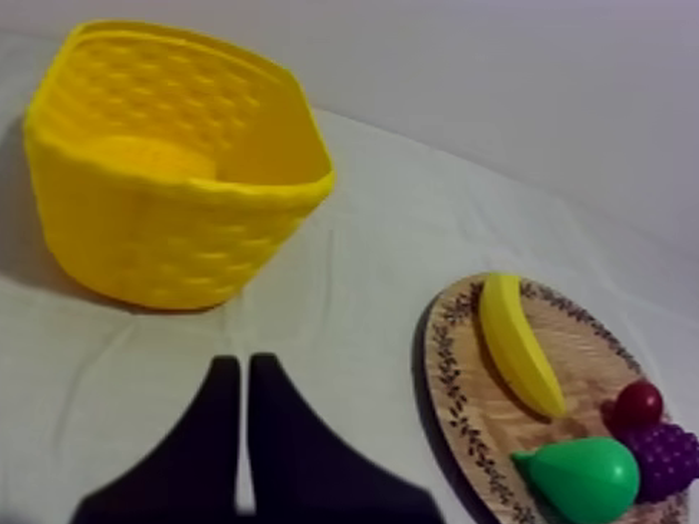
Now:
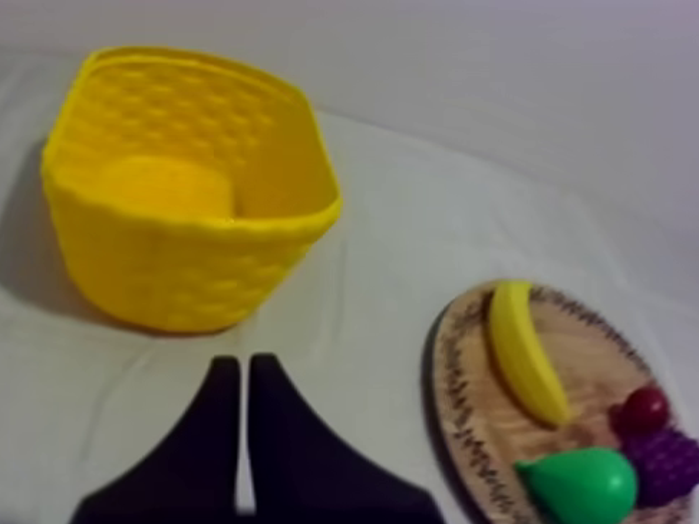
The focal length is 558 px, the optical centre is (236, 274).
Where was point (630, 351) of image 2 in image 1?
[620, 348]
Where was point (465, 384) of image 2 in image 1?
[459, 372]
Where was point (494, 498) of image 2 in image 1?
[493, 489]
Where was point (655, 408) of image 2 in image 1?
[650, 402]
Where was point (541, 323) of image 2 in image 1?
[532, 318]
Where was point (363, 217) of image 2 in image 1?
[350, 207]
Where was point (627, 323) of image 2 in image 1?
[615, 322]
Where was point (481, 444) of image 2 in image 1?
[477, 433]
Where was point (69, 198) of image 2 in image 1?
[53, 155]
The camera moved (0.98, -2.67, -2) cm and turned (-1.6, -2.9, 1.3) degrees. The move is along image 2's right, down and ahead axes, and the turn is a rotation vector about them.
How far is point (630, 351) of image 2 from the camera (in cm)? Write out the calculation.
Same point in image 1: (620, 348)
Lens distortion: too large to triangulate
Estimated depth ≈ 49.5 cm
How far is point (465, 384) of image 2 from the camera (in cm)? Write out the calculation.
Same point in image 1: (459, 372)
Lens distortion: too large to triangulate
Estimated depth ≈ 41.4 cm
